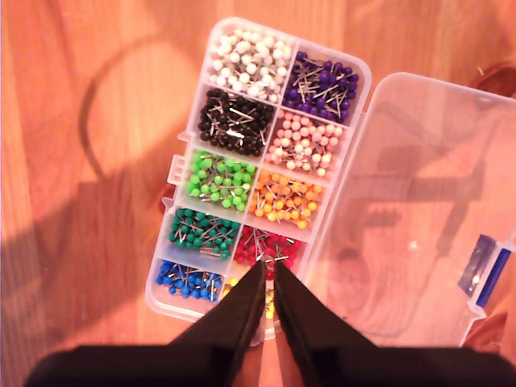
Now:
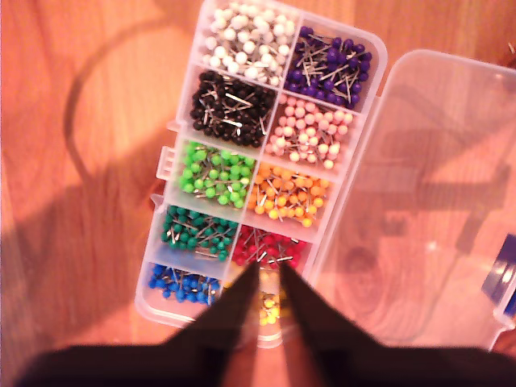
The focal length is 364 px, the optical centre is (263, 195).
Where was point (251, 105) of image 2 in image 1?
[252, 119]
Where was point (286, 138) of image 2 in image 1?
[283, 148]
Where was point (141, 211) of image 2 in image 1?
[151, 214]
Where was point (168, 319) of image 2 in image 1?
[173, 312]
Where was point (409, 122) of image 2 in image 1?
[392, 135]
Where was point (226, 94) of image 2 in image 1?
[230, 109]
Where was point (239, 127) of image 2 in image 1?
[241, 138]
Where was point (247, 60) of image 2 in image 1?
[250, 79]
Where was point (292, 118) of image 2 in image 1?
[289, 131]
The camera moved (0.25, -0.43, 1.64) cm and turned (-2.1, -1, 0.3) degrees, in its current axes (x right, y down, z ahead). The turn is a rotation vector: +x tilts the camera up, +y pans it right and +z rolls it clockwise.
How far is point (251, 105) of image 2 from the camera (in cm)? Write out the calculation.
Same point in image 1: (252, 119)
Lens distortion: small
Without the rotation = (252, 119) rotated by (2.1, 1, -0.3) degrees = (258, 105)
Disparity in x = 258 - 251 = 7 px, too small to triangulate
Depth by eye ≈ 13.6 cm
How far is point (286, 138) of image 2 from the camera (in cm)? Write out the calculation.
Same point in image 1: (283, 148)
Lens distortion: small
Without the rotation = (283, 148) rotated by (2.1, 1, -0.3) degrees = (289, 134)
Disparity in y = 134 - 138 = -4 px, too small to triangulate
Depth by eye ≈ 14.1 cm
